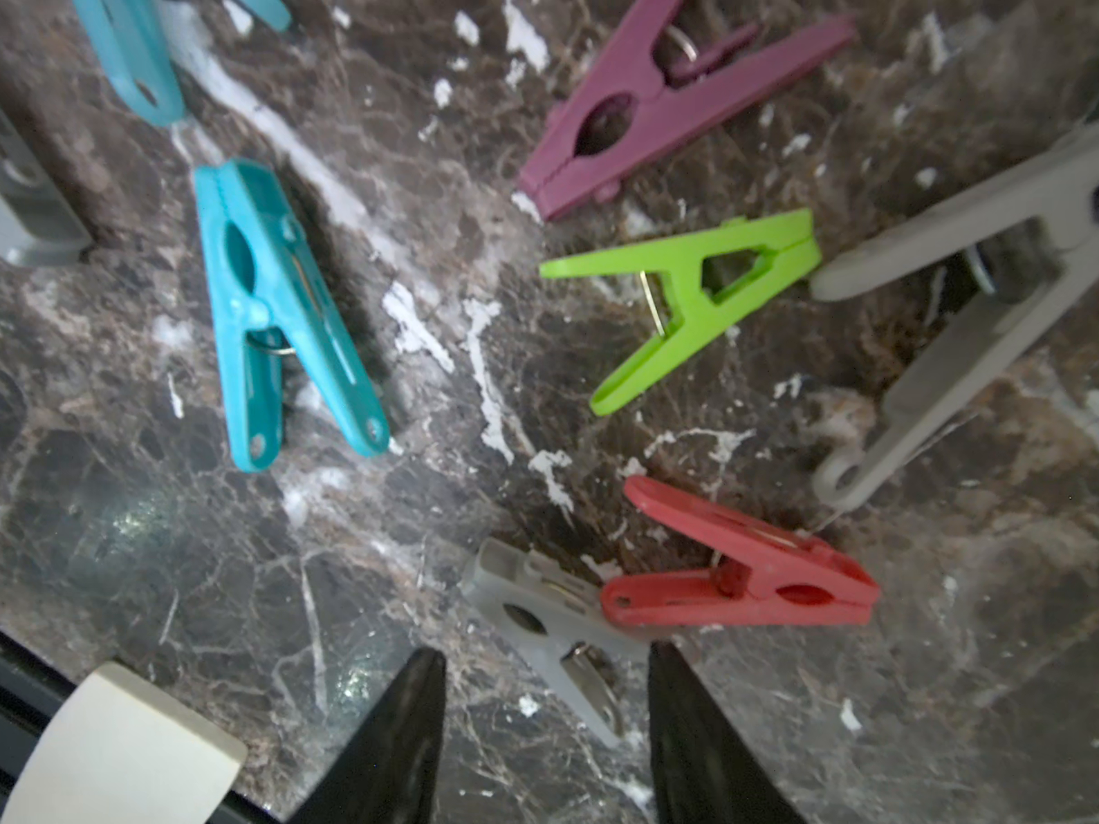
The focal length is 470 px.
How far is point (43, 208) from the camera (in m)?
0.089
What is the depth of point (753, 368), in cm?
9.6
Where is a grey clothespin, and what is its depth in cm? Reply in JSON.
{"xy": [1045, 226], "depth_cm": 7.3}
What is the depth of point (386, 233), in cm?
9.3
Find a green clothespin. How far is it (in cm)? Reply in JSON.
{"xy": [782, 240], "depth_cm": 8.1}
